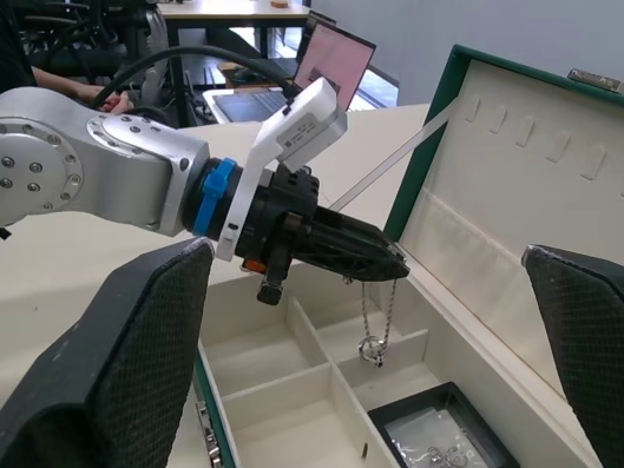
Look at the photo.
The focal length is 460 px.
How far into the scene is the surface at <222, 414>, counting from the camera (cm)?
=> 24.3 cm.
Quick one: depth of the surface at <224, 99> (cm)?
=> 117.2 cm.
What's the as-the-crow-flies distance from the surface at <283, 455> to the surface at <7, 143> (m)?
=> 0.226 m.
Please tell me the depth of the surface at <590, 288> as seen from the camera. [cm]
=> 7.7 cm.
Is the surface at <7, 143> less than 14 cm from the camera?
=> No.
